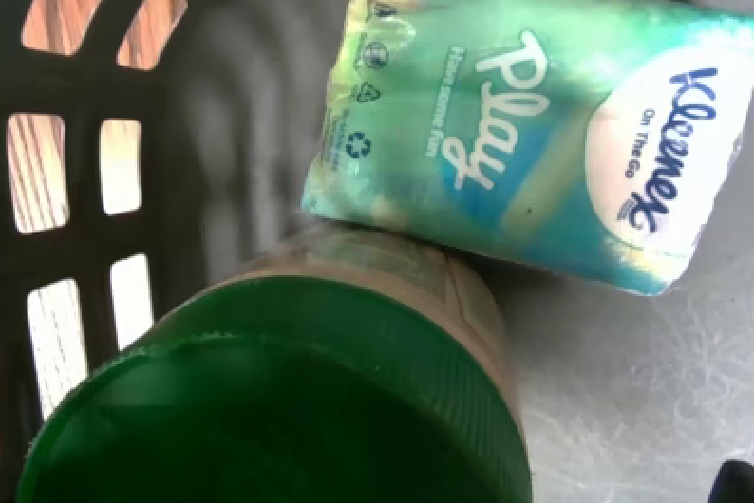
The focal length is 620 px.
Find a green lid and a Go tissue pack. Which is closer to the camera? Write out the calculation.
Green lid: at (276, 479), depth ≈ 6.9 cm
Go tissue pack: at (542, 92), depth ≈ 10.8 cm
Depths: 6.9 < 10.8
Closer to the camera: green lid
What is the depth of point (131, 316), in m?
0.137
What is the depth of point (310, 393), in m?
0.067
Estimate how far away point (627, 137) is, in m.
0.108
